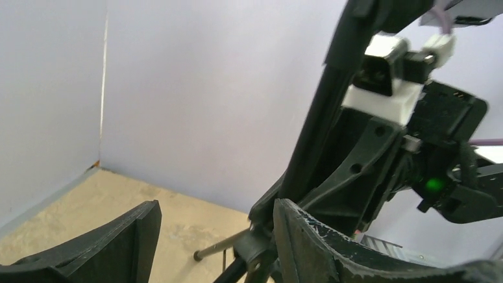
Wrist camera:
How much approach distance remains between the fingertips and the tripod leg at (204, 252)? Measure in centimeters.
13.0

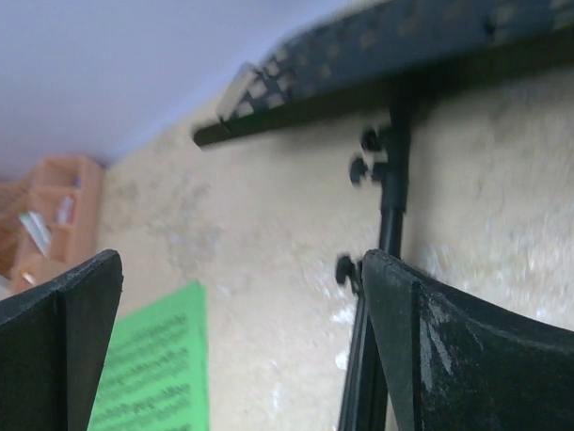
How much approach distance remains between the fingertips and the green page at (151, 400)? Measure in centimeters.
4.3

